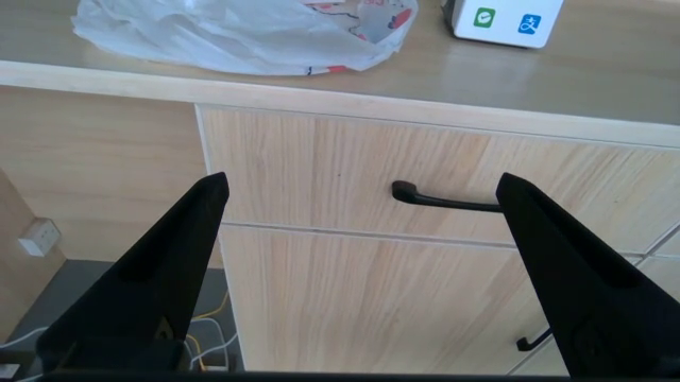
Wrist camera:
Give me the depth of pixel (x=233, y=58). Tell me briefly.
Around 22.6 cm.
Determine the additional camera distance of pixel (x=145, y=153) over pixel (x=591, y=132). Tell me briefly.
Just about 63.1 cm.
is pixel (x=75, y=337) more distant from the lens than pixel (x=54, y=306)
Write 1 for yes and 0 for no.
0
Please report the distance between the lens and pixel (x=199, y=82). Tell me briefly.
Somewhere near 23.8 cm.
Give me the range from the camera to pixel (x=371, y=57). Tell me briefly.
Close to 24.7 cm.
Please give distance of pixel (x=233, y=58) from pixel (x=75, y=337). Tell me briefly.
Estimated: 20.1 cm.
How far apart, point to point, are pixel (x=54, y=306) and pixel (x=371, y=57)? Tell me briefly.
roughly 136.6 cm
